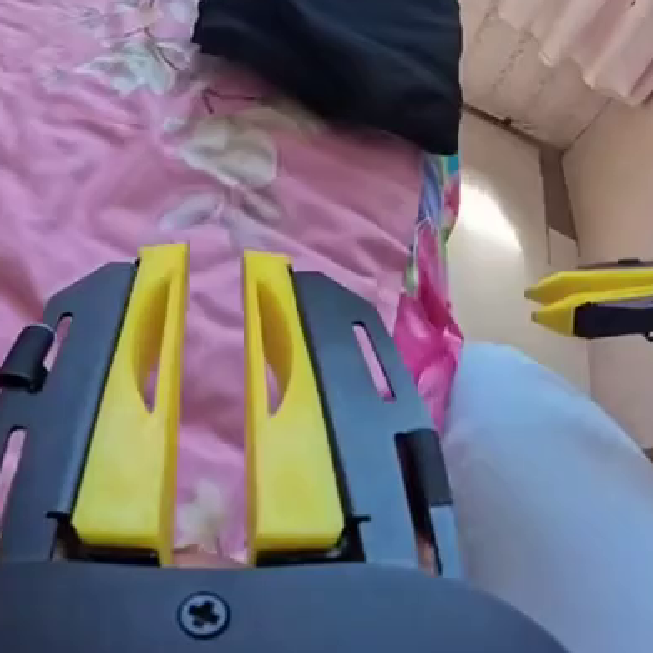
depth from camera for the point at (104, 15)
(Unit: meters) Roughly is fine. 0.44 meters.
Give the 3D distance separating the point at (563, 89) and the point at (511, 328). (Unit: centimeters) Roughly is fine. 94 centimeters.
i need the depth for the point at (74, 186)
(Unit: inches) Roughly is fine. 13 inches.
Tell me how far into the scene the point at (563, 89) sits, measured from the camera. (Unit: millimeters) 1514 millimeters.
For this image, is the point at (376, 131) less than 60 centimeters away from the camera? Yes.
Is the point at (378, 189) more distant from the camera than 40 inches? No.
